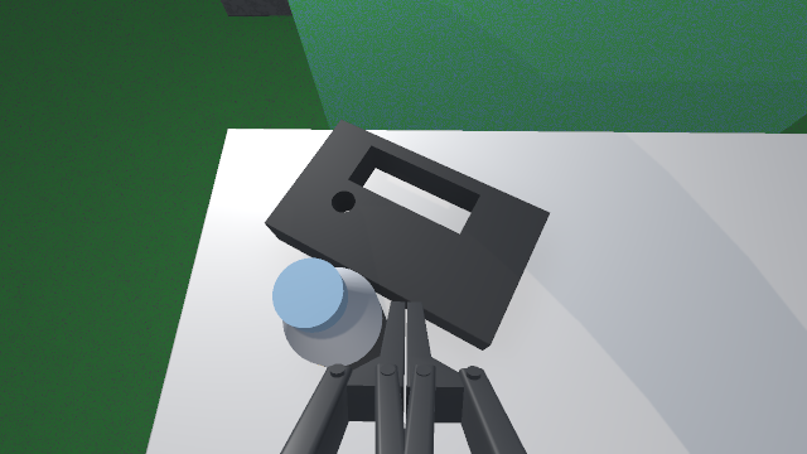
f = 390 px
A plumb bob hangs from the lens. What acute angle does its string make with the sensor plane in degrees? approx. 67 degrees
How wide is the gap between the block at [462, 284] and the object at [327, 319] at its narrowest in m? approx. 0.014 m
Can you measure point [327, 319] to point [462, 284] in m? approx. 0.151 m
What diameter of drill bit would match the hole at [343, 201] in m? approx. 0.020 m
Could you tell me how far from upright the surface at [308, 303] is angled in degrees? approx. 90 degrees
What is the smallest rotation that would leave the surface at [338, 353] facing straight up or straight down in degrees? approx. 68 degrees
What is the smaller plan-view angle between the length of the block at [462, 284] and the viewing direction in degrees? approx. 57 degrees
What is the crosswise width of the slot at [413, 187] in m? approx. 0.039 m
